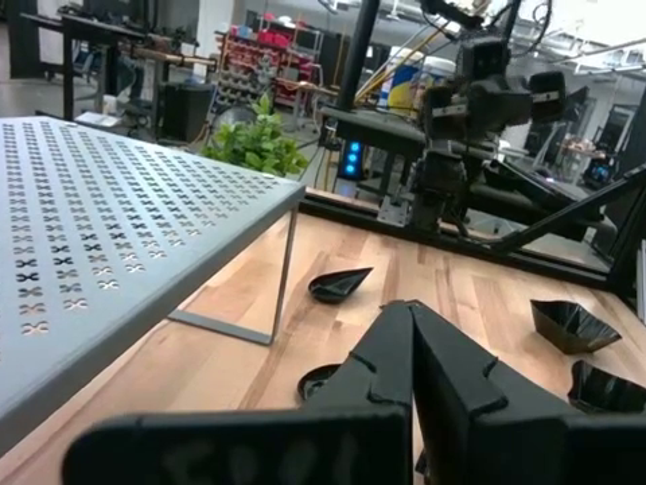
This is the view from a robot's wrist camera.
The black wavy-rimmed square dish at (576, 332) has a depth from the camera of 534 mm.
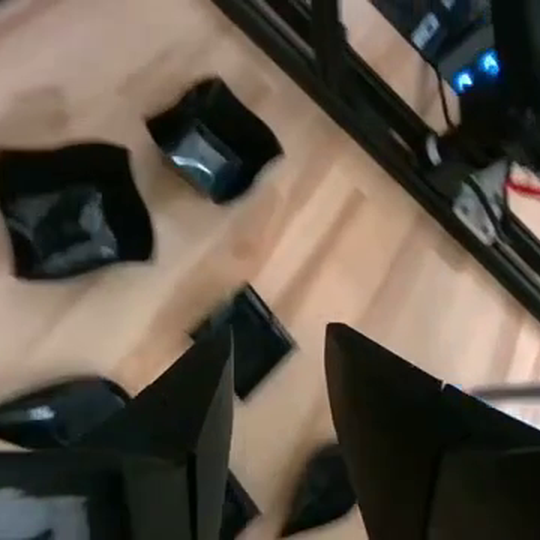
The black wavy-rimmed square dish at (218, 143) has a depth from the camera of 367 mm.
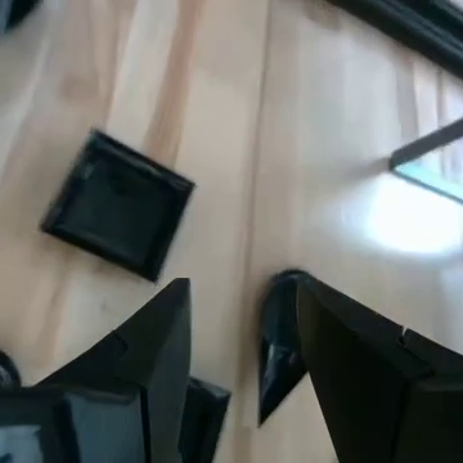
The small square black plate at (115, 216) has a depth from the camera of 212 mm.
